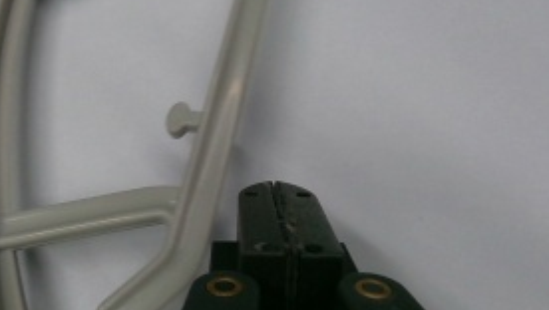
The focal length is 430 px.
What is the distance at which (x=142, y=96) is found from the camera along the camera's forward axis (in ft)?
0.493

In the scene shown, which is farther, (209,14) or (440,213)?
(209,14)

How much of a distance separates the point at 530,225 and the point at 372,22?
8.9cm

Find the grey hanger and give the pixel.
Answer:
(211, 159)

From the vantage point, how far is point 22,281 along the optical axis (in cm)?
11.2

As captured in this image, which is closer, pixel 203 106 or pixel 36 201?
pixel 36 201

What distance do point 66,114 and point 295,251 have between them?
0.348 ft

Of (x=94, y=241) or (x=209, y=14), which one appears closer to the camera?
(x=94, y=241)

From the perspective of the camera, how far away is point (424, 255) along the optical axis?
13.0 cm

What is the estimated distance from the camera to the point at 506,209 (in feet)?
0.456

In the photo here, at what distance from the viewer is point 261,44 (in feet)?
0.539

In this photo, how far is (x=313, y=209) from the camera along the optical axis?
0.095 meters

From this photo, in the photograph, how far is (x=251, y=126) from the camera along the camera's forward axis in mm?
150

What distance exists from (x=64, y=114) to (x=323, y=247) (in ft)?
0.358

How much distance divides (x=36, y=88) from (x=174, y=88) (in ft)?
0.164

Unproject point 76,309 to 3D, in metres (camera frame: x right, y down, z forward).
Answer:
(-0.053, 0.041, 0.108)

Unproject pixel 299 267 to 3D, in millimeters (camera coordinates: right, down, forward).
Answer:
(4, 20, 77)

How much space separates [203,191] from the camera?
0.116 m
